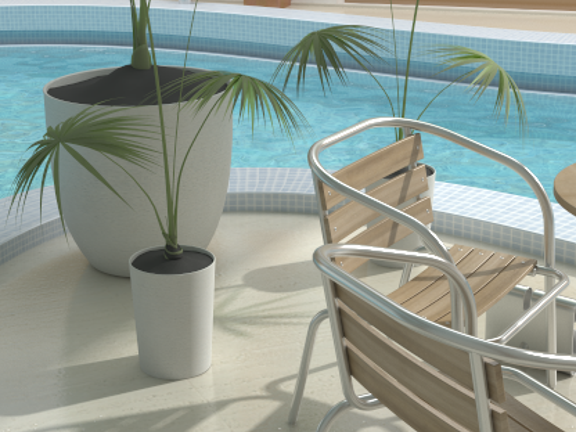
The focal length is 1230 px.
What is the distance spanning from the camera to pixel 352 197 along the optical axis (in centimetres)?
294

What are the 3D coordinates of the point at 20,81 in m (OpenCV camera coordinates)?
(-1.88, -0.95, 8.49)

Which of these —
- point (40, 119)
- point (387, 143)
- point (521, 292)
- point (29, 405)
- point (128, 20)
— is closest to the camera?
point (29, 405)

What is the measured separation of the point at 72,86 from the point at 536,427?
237 centimetres

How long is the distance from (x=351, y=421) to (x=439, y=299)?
42 cm

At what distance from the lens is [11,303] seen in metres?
4.02

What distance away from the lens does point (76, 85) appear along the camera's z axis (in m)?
4.36

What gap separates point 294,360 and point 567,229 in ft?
4.43

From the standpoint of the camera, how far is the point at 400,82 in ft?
27.3

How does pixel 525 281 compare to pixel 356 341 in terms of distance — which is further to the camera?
pixel 525 281

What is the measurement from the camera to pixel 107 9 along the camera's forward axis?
9546 millimetres

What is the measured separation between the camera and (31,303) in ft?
13.2

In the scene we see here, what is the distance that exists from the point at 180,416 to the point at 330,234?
26.6 inches

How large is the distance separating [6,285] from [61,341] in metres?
0.52

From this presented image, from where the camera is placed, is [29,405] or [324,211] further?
[29,405]

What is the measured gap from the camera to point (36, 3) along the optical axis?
9.69 metres

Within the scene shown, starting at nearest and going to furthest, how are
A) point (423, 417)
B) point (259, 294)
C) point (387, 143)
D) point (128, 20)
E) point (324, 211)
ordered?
point (423, 417) < point (324, 211) < point (259, 294) < point (387, 143) < point (128, 20)

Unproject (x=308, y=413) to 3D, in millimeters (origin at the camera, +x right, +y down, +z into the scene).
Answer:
(50, 524, 3330)

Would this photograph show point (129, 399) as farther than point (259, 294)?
No

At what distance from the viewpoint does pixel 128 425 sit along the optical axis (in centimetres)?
325

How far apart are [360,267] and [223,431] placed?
1249mm

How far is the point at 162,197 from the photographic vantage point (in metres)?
4.04

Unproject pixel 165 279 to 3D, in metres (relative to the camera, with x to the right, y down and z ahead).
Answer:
(-0.34, 0.17, 3.39)
